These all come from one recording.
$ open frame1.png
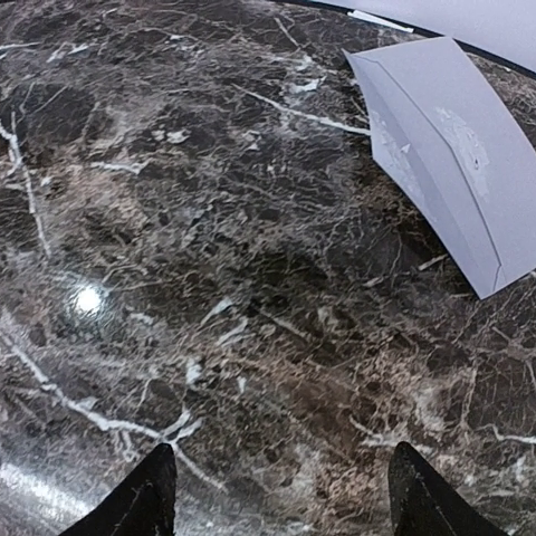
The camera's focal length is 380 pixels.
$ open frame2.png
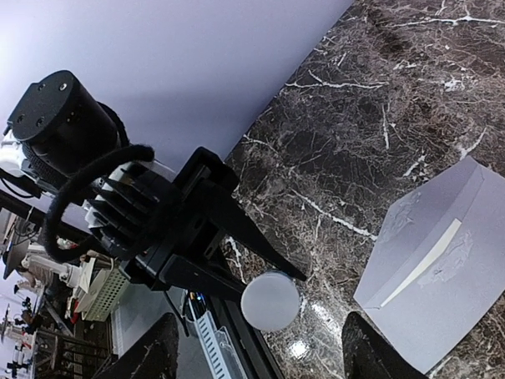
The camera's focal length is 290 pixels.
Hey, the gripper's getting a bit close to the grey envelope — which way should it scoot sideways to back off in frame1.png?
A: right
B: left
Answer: B
